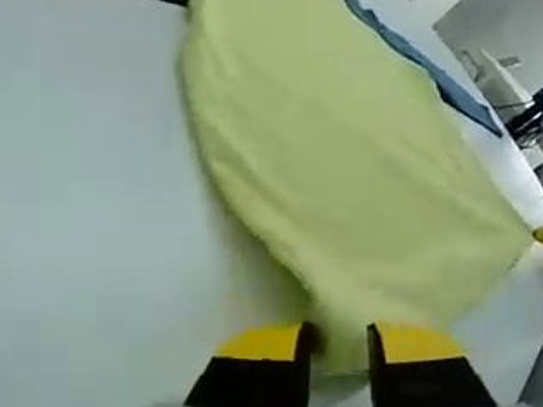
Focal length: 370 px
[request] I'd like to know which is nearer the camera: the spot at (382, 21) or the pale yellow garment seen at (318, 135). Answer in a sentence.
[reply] The nearer to the camera, of the spot at (382, 21) and the pale yellow garment seen at (318, 135), is the pale yellow garment seen at (318, 135).
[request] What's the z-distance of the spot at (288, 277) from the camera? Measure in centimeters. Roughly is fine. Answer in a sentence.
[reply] Along the camera's viewing axis, the spot at (288, 277) is 15 cm out.
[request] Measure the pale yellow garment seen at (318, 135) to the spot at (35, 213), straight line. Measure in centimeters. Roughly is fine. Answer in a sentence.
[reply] The real-world distance between the pale yellow garment seen at (318, 135) and the spot at (35, 213) is approximately 16 cm.
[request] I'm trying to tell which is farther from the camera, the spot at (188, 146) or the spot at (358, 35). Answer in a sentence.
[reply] Seen from the camera, of the spot at (188, 146) and the spot at (358, 35) the further one is the spot at (358, 35).
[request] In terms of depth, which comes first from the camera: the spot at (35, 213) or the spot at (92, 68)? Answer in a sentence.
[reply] The spot at (35, 213) and the spot at (92, 68) differ in depth, and the closer of them is the spot at (35, 213).
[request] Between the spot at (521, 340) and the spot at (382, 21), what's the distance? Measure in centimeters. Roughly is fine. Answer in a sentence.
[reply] Measured in 3D, the distance from the spot at (521, 340) to the spot at (382, 21) is 47 cm.
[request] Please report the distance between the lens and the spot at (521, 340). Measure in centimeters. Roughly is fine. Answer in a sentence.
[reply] The distance from the camera to the spot at (521, 340) is 24 cm.
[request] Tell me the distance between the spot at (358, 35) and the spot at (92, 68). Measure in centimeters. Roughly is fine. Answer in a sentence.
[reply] distance from the spot at (358, 35) to the spot at (92, 68) is roughly 30 cm
